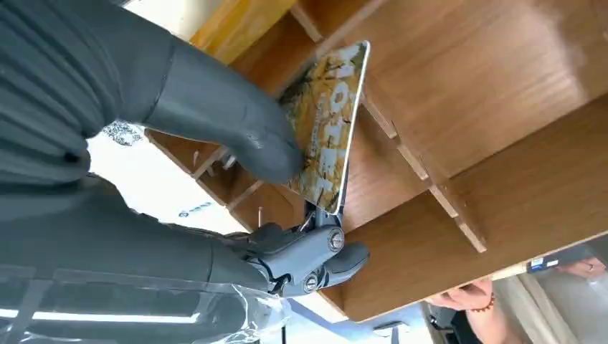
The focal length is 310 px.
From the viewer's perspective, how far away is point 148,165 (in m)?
0.23

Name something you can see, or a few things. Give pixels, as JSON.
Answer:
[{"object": "tray", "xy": [333, 113]}]

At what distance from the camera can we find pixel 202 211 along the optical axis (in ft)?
0.92

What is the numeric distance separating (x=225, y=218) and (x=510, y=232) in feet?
0.85

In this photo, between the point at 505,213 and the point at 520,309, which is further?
the point at 520,309

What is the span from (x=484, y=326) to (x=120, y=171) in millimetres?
704

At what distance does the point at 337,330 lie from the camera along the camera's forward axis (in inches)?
126.49

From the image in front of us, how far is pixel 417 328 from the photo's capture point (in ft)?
11.43

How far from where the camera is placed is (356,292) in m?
0.23

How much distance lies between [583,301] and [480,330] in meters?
0.22

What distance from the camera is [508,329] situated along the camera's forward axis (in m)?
0.66

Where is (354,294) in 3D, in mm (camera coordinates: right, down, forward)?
(38, 92, 234)

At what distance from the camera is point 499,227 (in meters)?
0.19

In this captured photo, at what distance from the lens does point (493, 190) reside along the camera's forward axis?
200mm

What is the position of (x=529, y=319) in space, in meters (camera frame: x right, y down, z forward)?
(0.476, 0.309, 0.649)

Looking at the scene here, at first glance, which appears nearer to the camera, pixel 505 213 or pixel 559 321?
pixel 505 213

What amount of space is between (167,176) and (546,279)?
32.59 inches
